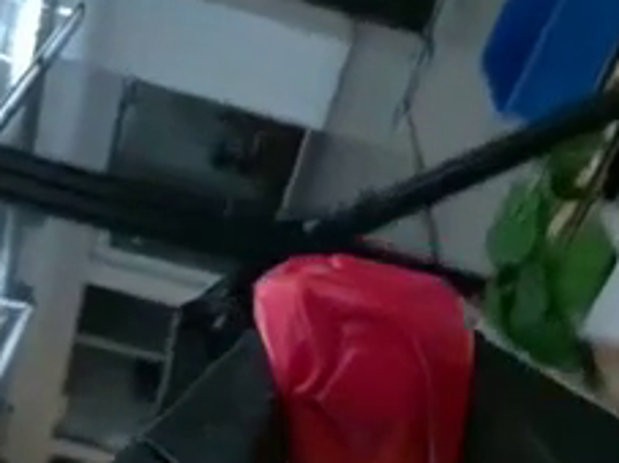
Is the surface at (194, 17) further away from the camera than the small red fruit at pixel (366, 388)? yes
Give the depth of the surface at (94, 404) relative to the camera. 5.18 m
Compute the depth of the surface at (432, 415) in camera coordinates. 0.09 m
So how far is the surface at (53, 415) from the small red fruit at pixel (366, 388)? 5.38 m
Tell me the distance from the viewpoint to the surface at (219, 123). 5.44 m
